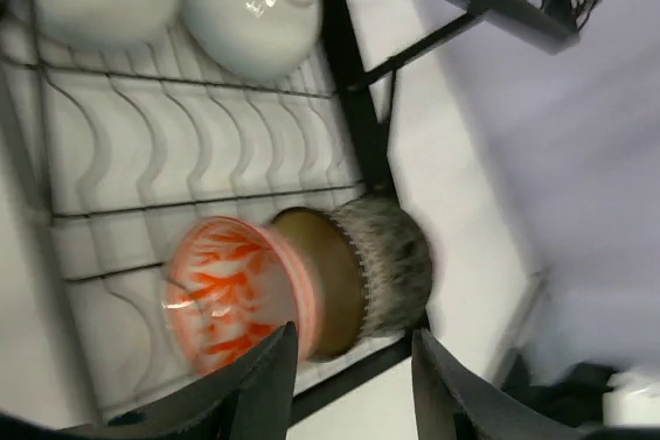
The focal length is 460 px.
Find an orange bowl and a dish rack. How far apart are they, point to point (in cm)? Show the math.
Orange bowl: at (240, 283), depth ≈ 28.7 cm
Dish rack: at (136, 142), depth ≈ 29.5 cm
Gap in the image plane ≈ 11.5 cm
Depth gap = 29.5 - 28.7 = 0.8 cm
Distance = sqrt(gap in the image plane^2 + depth gap^2) = sqrt(11.5^2 + 0.8^2) = 11.5 cm
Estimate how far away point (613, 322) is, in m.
0.835
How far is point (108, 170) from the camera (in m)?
0.281
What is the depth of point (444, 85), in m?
0.615
